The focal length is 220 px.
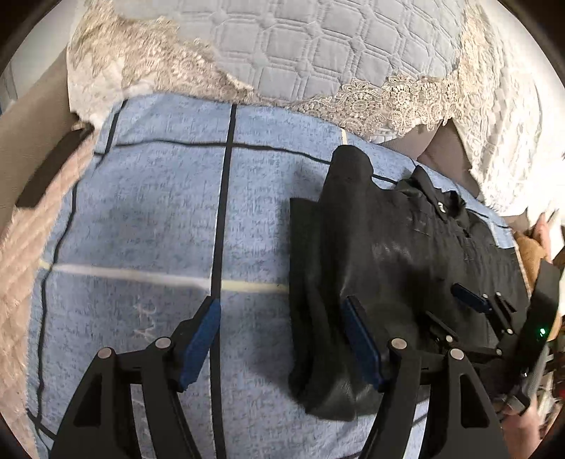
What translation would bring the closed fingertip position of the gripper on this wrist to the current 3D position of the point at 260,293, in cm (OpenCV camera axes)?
(-1.3, 0.3, 2.0)

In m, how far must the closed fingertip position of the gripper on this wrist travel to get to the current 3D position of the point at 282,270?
0.036

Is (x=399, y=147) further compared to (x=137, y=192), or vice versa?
(x=399, y=147)

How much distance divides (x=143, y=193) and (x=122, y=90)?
0.636 ft

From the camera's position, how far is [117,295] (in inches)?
4.61

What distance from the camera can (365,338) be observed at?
0.260 feet

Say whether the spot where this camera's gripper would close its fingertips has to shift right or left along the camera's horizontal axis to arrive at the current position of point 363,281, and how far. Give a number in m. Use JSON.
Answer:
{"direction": "right", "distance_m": 0.060}

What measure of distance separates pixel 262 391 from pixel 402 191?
0.284 metres

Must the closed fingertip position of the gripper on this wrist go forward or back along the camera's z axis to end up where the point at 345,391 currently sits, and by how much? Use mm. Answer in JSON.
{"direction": "back", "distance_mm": 27}

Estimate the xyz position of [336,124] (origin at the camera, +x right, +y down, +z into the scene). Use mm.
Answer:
(86, -175, 285)

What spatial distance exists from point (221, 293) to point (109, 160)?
179 mm

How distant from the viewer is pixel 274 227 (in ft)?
0.593

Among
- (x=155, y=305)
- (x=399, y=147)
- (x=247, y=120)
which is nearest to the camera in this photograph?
(x=155, y=305)

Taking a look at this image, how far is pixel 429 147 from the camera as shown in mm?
376

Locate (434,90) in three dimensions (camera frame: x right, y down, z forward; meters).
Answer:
(0.264, -0.255, 0.226)

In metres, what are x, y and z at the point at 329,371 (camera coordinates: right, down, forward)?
(0.030, 0.078, 0.109)

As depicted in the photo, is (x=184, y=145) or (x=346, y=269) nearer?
(x=346, y=269)

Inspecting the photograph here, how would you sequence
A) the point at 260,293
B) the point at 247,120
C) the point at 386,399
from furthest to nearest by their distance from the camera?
the point at 247,120, the point at 260,293, the point at 386,399

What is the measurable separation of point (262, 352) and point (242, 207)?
116 millimetres

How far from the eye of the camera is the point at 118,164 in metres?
0.161

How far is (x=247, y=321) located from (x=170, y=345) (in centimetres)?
7.4

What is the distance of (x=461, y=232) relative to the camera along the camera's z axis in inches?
10.44

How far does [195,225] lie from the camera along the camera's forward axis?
0.161 m

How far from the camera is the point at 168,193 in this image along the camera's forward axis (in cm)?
16.5

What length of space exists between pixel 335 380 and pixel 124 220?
0.622 ft

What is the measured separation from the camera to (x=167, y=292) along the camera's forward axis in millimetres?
131

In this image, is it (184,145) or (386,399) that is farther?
(184,145)
